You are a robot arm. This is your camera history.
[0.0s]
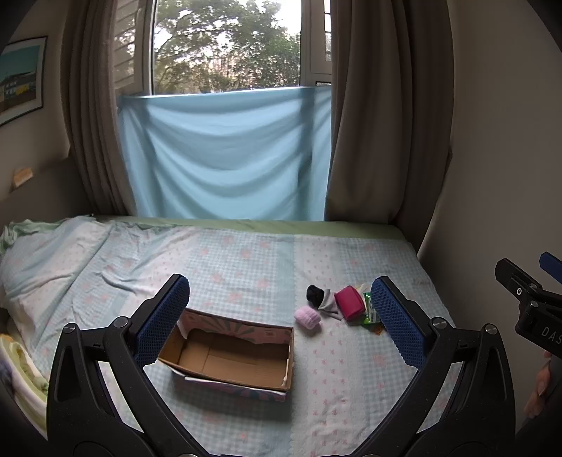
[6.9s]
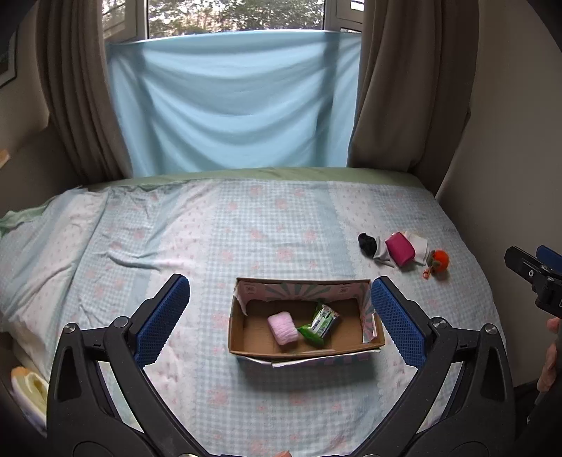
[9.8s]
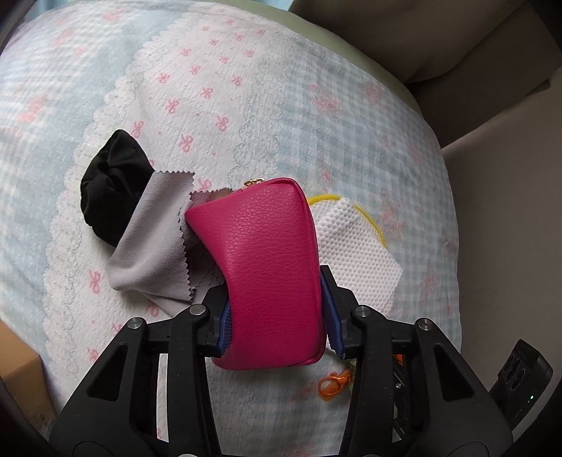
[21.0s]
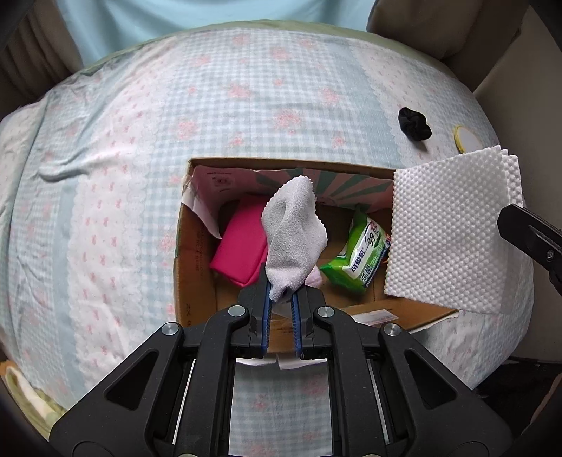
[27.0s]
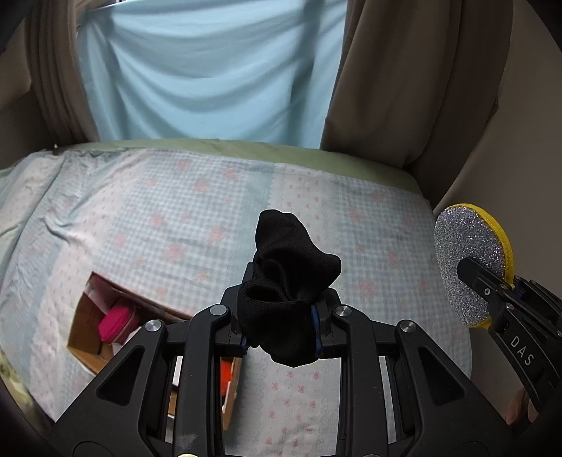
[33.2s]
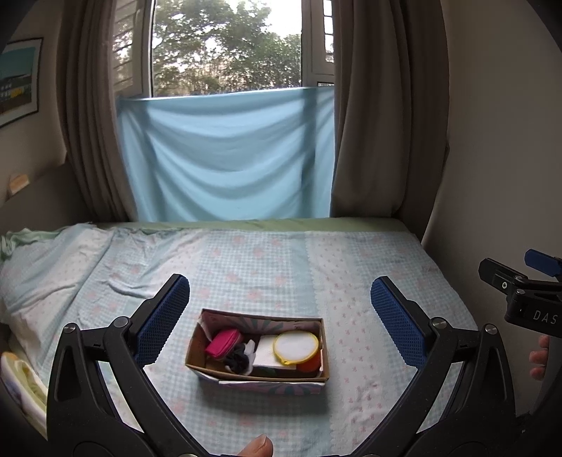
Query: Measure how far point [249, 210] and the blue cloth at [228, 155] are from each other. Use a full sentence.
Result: Point [249, 210] and the blue cloth at [228, 155] are 358mm apart.
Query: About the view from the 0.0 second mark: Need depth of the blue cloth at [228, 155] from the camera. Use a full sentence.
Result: In camera coordinates, the blue cloth at [228, 155] has a depth of 1124mm.
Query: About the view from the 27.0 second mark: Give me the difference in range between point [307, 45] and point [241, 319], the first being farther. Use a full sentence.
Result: The extra depth of point [307, 45] over point [241, 319] is 548mm.
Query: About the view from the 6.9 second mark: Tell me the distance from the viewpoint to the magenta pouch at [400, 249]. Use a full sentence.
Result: Looking through the camera, the magenta pouch at [400, 249] is about 602mm away.
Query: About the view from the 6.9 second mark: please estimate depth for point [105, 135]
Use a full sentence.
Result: From where the picture was taken, point [105, 135] is about 743mm away.
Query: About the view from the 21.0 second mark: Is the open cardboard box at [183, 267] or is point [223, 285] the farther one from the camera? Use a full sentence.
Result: Between the open cardboard box at [183, 267] and point [223, 285], the more distant from the lens is point [223, 285].
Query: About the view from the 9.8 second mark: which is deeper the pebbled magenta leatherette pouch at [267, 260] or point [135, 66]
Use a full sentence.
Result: Checking the pebbled magenta leatherette pouch at [267, 260] against point [135, 66], the farther from the camera turns out to be point [135, 66].
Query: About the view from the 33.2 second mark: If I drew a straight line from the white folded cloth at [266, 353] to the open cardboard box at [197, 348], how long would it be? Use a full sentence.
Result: The direct distance between the white folded cloth at [266, 353] and the open cardboard box at [197, 348] works out to 174mm.
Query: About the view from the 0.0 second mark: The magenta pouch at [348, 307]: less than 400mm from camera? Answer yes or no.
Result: No.
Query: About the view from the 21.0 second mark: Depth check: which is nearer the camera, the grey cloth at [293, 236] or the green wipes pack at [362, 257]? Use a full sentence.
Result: Of the grey cloth at [293, 236] and the green wipes pack at [362, 257], the camera is closer to the grey cloth.
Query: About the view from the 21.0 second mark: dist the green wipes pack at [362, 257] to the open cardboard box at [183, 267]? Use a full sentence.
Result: Measured in 3D, the distance from the green wipes pack at [362, 257] to the open cardboard box at [183, 267] is 191mm.
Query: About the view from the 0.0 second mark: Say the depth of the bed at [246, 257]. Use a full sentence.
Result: The range from the camera to the bed at [246, 257] is 838mm.
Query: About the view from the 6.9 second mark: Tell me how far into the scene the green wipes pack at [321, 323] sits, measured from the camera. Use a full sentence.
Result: The green wipes pack at [321, 323] sits 450mm from the camera.
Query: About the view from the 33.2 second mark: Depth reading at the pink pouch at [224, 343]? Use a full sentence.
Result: The pink pouch at [224, 343] lies at roughly 465mm from the camera.
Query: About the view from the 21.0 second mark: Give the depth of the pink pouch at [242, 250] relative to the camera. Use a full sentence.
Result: In camera coordinates, the pink pouch at [242, 250] has a depth of 219mm.
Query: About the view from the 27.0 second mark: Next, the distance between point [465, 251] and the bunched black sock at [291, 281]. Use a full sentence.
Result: From point [465, 251] to the bunched black sock at [291, 281] it is 152mm.
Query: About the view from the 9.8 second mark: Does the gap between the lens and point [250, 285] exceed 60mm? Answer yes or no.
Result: Yes.
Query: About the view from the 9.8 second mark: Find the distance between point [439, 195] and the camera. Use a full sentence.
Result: Looking through the camera, point [439, 195] is about 295mm away.
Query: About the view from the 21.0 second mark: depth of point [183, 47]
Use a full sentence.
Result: From where the picture was taken, point [183, 47] is about 387mm away.
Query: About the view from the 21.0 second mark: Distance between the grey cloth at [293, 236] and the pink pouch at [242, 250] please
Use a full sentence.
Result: From the grey cloth at [293, 236] to the pink pouch at [242, 250] it is 124mm.
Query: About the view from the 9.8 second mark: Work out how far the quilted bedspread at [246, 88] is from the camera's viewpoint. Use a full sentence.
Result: In camera coordinates, the quilted bedspread at [246, 88] has a depth of 191mm.
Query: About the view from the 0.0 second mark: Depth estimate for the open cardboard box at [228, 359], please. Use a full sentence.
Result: Measured from the camera, the open cardboard box at [228, 359] is 482mm away.
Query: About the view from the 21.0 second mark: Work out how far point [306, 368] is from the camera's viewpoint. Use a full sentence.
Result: Along the camera's viewing axis, point [306, 368] is 234mm out.
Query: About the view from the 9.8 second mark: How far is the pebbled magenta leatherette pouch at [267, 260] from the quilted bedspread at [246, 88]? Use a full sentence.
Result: Measured point to point, the pebbled magenta leatherette pouch at [267, 260] and the quilted bedspread at [246, 88] are 179mm apart.
